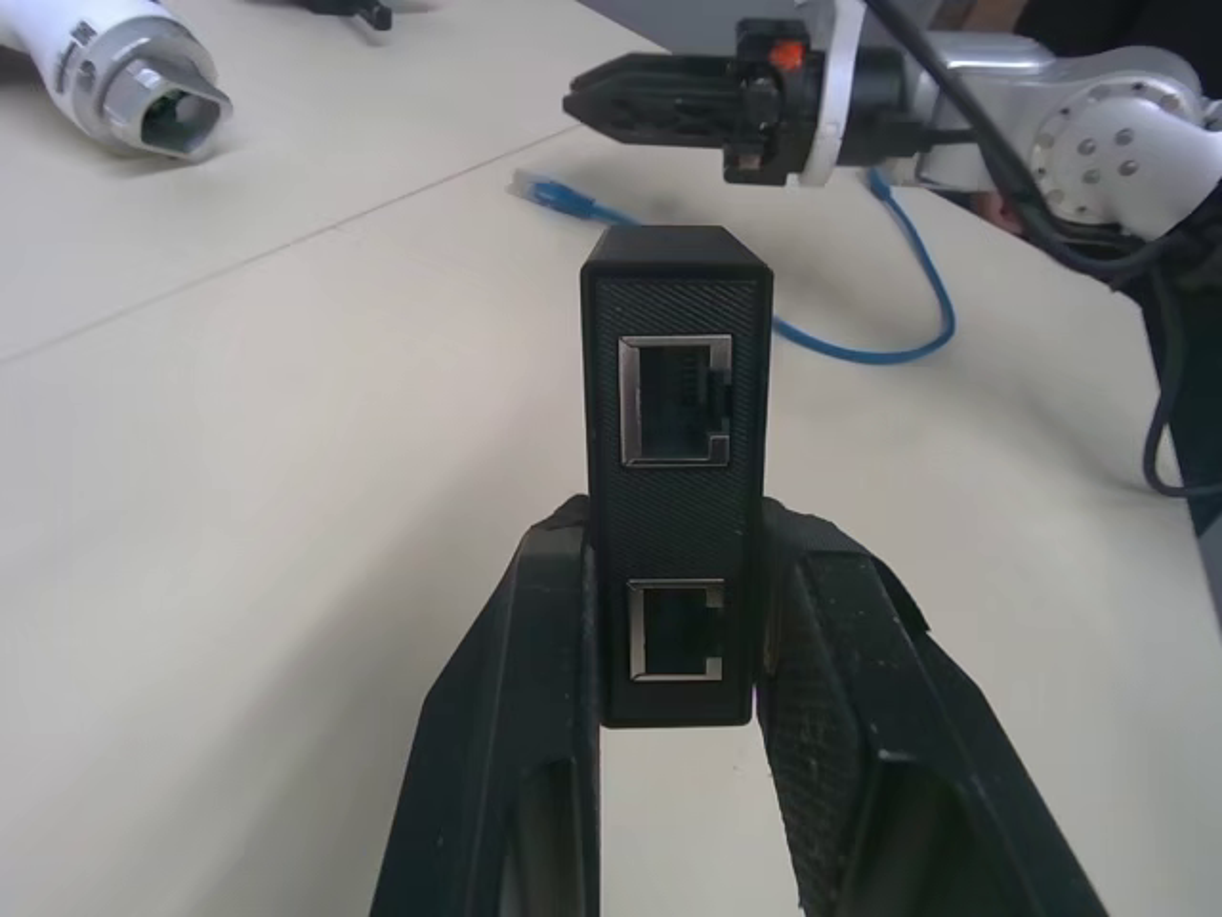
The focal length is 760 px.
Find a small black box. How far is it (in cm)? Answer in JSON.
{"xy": [676, 300], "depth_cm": 7.9}
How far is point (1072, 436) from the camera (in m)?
0.38
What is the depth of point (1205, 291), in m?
0.29
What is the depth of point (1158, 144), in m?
0.27
